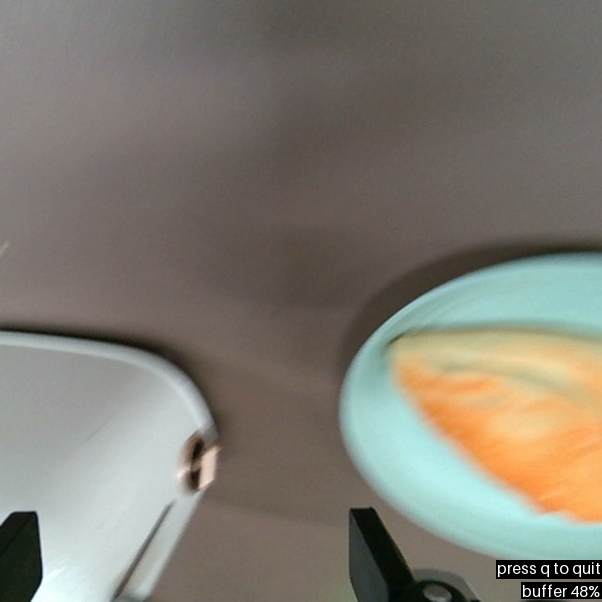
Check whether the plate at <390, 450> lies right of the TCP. Yes
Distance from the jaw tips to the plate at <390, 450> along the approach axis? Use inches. 6.3
